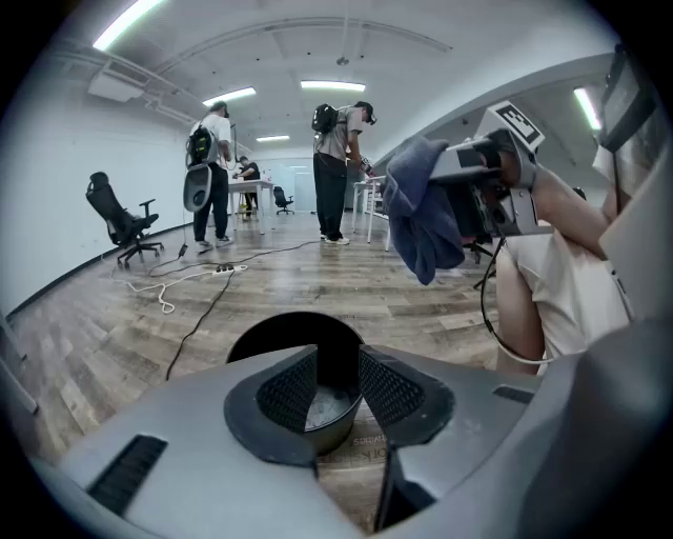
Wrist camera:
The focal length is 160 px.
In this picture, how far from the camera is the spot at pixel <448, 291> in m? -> Depth: 0.9 metres.
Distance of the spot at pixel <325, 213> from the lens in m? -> I'd say 1.6 metres.
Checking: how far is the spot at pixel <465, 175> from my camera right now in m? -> 0.1 metres, roughly.
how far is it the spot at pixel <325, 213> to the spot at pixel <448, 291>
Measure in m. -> 1.3 metres
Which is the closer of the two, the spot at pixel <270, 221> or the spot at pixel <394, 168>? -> the spot at pixel <394, 168>
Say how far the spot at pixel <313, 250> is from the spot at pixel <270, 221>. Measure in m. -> Estimated: 2.1 metres.
